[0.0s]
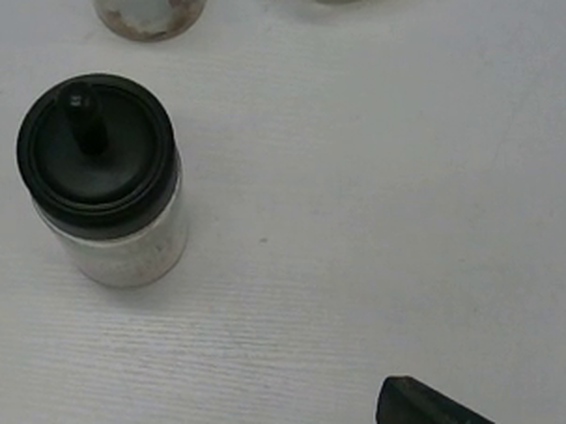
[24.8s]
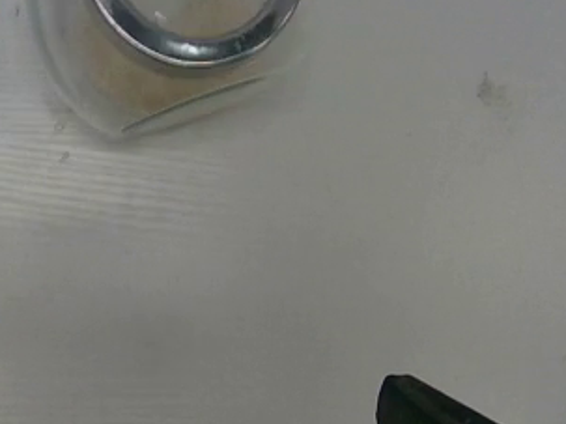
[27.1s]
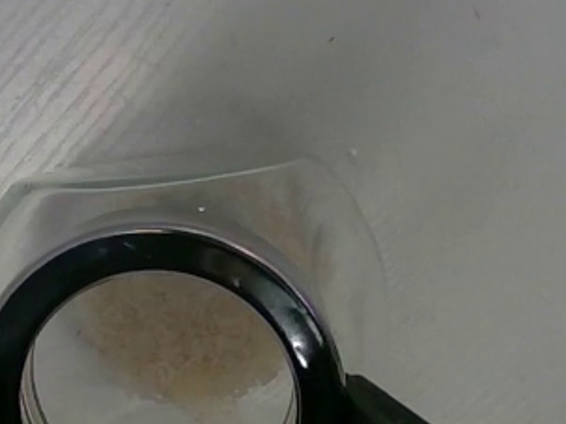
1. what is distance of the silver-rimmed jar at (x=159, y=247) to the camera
4.8 in
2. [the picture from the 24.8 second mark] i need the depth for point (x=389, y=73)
13.8 in
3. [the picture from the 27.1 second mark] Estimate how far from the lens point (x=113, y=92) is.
8.6 in
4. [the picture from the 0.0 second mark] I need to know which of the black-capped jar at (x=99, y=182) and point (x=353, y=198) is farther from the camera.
point (x=353, y=198)
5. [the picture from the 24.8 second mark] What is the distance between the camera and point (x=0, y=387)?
11.8 in
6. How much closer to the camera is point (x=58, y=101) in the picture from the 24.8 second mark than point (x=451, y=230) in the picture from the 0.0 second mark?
3.3 in
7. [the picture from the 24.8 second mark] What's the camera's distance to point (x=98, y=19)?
8.8 in
